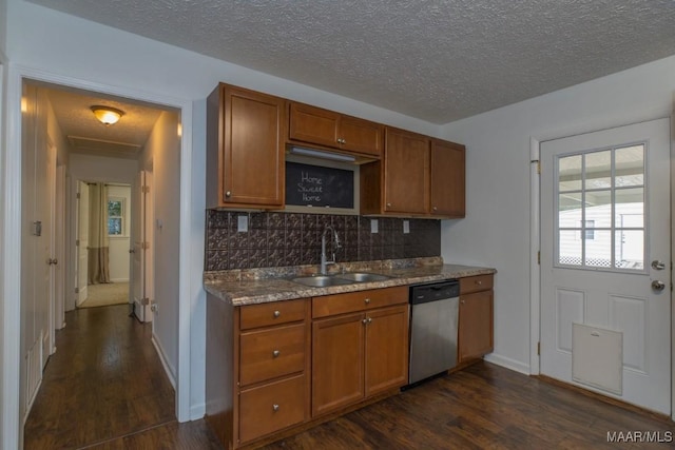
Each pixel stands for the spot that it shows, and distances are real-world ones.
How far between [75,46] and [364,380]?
278 cm

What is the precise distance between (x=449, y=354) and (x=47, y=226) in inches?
157

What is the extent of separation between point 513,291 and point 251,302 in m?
2.54

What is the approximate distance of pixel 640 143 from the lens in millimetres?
2514

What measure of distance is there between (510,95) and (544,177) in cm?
80

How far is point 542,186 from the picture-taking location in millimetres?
3074

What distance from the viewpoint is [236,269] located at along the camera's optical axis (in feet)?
8.20

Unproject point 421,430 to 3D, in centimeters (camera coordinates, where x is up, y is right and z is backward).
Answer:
(-133, 54, -221)

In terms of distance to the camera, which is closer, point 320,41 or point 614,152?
point 320,41

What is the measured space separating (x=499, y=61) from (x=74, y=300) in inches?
263

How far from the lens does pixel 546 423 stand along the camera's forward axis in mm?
2307

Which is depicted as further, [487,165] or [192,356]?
[487,165]

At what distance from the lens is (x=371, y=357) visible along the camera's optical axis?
2459mm

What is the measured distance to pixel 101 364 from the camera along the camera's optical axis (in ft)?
10.8

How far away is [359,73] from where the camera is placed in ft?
8.71

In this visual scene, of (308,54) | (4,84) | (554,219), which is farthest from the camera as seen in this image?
(554,219)

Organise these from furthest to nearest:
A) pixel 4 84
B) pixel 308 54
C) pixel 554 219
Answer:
pixel 554 219 → pixel 308 54 → pixel 4 84

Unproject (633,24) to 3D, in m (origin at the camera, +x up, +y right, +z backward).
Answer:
(1.17, 1.73, -2.00)

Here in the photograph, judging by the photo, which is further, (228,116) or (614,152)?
(614,152)

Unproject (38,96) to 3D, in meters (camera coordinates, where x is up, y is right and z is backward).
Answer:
(0.96, -2.23, -2.55)

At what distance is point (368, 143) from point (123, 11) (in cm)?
180

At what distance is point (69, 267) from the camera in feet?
17.2

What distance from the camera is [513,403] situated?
2574 mm
